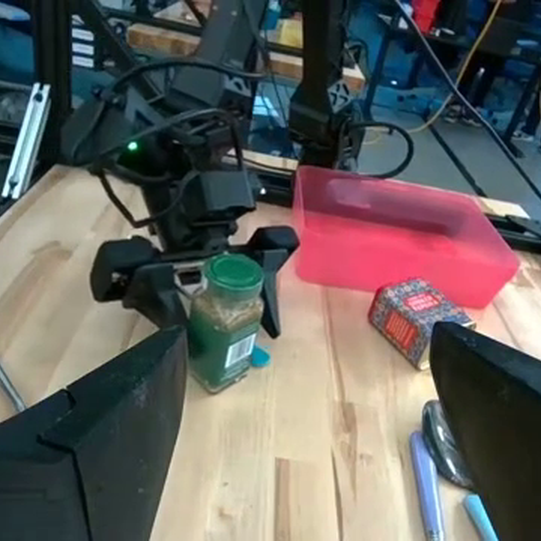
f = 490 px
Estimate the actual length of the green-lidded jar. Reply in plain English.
The maximum extent of the green-lidded jar is roughly 11.1 centimeters.
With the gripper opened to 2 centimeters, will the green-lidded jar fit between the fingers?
No.
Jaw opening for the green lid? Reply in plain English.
To fit around the green lid, the fingers should spread 4.0 centimeters.
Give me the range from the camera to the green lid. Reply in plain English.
The z-distance from the camera to the green lid is 35.6 centimeters.
